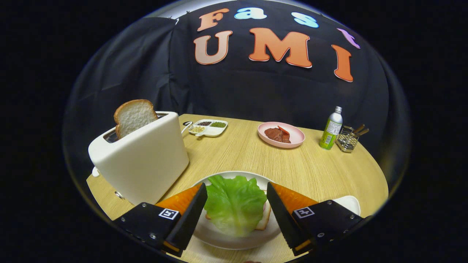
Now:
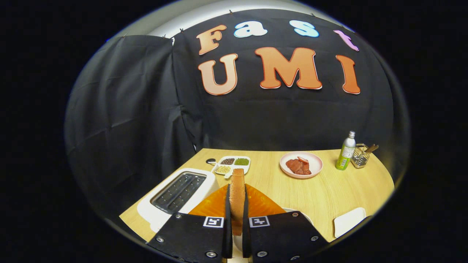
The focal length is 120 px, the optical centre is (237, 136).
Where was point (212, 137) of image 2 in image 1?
[196, 105]
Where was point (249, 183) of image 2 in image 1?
[221, 145]
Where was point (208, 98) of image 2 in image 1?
[197, 68]
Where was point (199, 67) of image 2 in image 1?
[195, 41]
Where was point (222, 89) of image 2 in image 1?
[211, 59]
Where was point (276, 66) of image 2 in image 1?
[267, 43]
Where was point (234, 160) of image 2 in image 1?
[210, 123]
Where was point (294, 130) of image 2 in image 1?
[277, 104]
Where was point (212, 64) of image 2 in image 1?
[207, 38]
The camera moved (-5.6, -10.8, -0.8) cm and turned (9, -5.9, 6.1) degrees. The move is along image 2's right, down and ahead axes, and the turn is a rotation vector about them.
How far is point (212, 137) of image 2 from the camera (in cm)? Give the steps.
Match in image 1: (196, 105)
Lens distortion: too large to triangulate
Estimated depth ≈ 100.5 cm
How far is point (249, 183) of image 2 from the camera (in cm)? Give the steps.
Match in image 1: (221, 145)
Lens distortion: too large to triangulate
Estimated depth ≈ 43.4 cm
